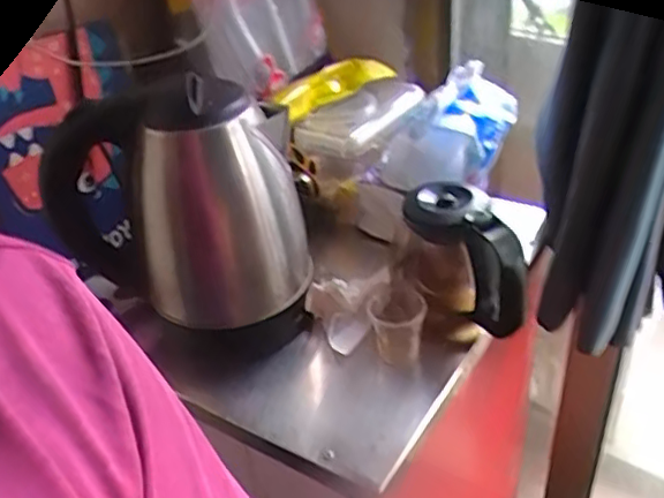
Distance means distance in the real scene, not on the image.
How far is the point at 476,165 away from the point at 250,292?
0.961 feet

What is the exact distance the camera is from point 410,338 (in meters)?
0.604

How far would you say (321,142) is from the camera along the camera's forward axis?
794 mm

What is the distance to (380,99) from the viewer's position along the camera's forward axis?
0.895 meters

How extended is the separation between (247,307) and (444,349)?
0.194 metres

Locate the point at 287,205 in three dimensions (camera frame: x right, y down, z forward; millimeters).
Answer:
(-41, -40, 616)

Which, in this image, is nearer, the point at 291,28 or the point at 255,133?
the point at 255,133

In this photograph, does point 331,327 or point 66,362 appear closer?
point 66,362

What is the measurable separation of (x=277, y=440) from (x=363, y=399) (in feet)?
0.286

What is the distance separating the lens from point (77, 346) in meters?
0.249

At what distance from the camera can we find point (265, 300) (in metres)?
0.620

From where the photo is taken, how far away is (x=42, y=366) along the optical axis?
23.3cm

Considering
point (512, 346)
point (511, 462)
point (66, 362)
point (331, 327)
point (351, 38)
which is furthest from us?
point (511, 462)

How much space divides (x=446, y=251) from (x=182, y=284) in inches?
9.49

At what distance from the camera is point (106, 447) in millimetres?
240

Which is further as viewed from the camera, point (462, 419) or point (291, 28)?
point (462, 419)

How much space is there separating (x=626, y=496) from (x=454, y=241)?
85.8cm

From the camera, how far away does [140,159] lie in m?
0.562

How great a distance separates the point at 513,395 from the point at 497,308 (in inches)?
25.96

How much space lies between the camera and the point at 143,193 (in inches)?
22.40

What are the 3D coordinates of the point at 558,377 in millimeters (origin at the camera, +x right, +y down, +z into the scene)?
(452, 256, 1332)

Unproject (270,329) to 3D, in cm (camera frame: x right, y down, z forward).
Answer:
(-5.9, 7.6, 63.7)

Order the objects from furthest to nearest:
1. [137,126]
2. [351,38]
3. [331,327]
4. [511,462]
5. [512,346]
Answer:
[511,462] > [512,346] > [351,38] > [331,327] > [137,126]
